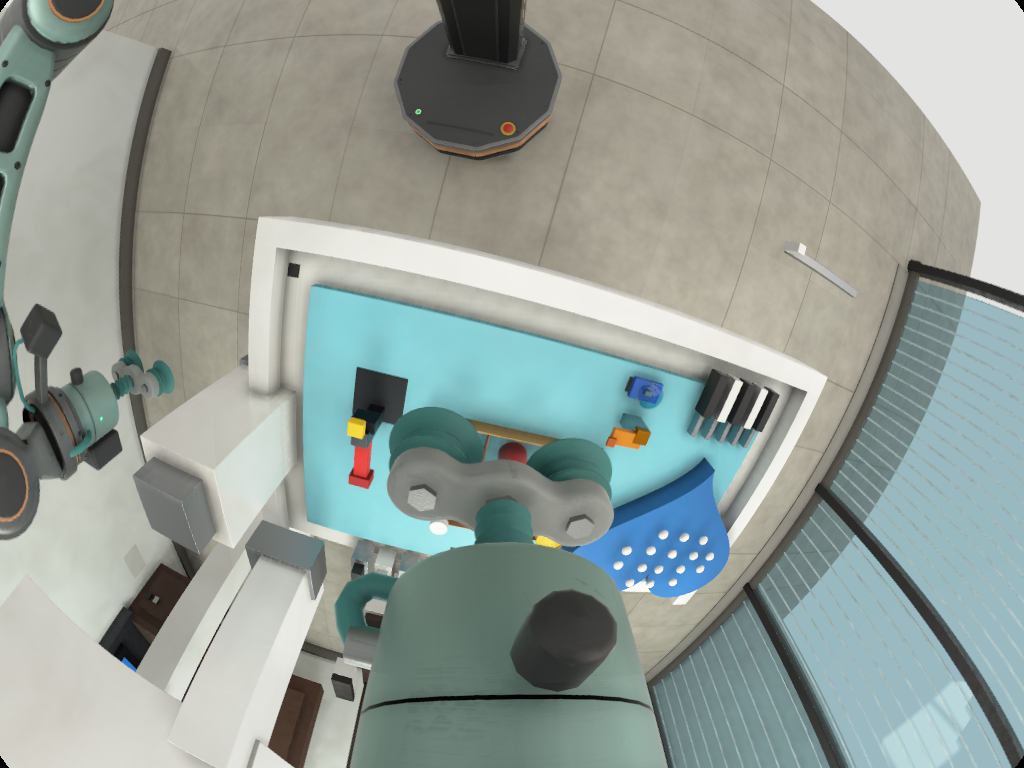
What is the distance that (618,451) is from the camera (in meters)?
0.732

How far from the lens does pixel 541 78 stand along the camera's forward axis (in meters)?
0.975

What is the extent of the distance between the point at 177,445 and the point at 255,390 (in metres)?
0.224

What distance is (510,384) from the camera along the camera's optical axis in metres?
0.672

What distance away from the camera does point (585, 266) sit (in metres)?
1.476

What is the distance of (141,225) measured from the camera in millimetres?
1255

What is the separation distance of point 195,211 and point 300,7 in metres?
1.111

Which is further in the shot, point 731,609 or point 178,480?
point 731,609

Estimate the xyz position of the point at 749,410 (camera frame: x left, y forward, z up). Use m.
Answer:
(-0.484, 0.673, -0.054)

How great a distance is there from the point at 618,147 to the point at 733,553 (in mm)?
2595

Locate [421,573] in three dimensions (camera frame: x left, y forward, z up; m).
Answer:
(0.016, 0.061, -0.034)

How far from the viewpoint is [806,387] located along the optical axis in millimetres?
667

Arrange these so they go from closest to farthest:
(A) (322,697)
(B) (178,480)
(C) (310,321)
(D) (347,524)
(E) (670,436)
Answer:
(B) (178,480)
(C) (310,321)
(E) (670,436)
(D) (347,524)
(A) (322,697)

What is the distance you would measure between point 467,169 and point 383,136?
0.382 m

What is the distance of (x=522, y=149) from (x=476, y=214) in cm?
32.1

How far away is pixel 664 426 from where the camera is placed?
714mm

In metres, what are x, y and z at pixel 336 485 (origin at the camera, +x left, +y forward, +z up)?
(0.384, 0.754, -0.222)

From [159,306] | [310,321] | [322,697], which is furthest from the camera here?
[322,697]

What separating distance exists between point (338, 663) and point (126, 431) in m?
1.942

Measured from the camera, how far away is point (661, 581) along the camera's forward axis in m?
0.830

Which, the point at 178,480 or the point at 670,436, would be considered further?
the point at 670,436

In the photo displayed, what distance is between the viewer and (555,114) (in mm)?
1232

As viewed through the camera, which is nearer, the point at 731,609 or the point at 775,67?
the point at 775,67
